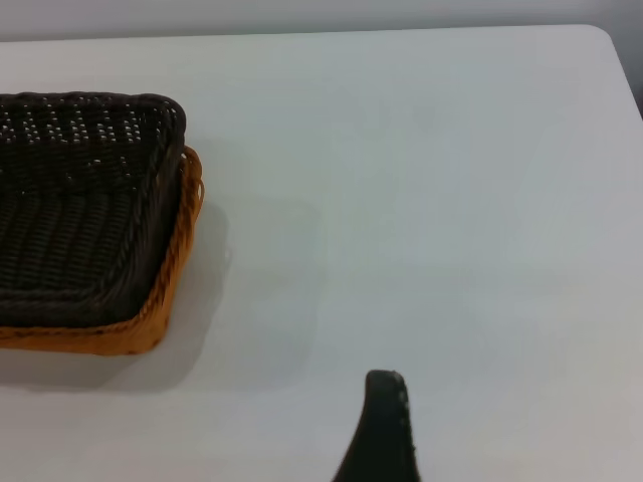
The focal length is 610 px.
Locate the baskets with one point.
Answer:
(91, 211)

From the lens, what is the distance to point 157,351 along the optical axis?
513 mm

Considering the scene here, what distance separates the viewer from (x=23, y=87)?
691 millimetres
